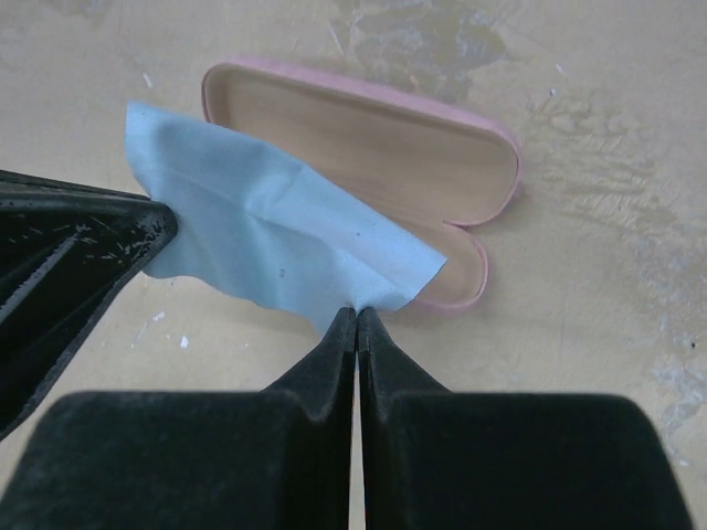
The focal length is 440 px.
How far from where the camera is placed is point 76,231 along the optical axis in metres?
0.11

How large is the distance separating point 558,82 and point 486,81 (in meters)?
0.04

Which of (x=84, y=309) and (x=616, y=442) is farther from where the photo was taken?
(x=84, y=309)

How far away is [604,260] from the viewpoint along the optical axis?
0.23 m

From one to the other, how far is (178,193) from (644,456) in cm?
14.9

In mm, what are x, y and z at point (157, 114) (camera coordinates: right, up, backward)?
(-70, 54, -148)

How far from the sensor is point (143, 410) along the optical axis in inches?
1.33

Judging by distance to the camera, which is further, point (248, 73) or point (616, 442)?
point (248, 73)

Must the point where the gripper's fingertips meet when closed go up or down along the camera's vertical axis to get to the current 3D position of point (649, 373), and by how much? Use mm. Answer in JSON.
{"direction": "down", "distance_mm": 40}

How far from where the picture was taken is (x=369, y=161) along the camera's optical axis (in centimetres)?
24.3

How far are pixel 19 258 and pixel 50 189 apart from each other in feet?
0.07

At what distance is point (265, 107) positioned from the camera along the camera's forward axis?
0.755 ft

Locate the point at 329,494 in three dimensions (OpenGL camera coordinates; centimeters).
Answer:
(-0.4, -3.2, -6.1)

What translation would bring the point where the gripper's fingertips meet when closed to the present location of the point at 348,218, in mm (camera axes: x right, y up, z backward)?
(-3, 35, -5)

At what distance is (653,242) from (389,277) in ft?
0.55

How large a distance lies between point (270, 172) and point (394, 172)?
96mm

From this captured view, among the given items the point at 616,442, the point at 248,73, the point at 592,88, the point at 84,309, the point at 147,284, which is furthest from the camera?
the point at 147,284

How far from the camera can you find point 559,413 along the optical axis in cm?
3.3

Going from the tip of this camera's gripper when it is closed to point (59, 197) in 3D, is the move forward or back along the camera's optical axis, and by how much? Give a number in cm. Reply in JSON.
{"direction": "back", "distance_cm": 4.4}

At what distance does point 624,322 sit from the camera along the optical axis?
23.2 centimetres

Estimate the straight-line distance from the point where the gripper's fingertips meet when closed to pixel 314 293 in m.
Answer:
0.02

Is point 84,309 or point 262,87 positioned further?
point 262,87

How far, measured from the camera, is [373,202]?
24.4 centimetres

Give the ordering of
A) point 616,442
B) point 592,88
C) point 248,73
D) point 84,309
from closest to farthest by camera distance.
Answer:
point 616,442 < point 84,309 < point 248,73 < point 592,88

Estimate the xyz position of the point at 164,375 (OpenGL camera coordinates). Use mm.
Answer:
(-119, -64, -261)

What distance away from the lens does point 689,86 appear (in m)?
0.22

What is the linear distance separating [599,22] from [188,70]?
230 millimetres
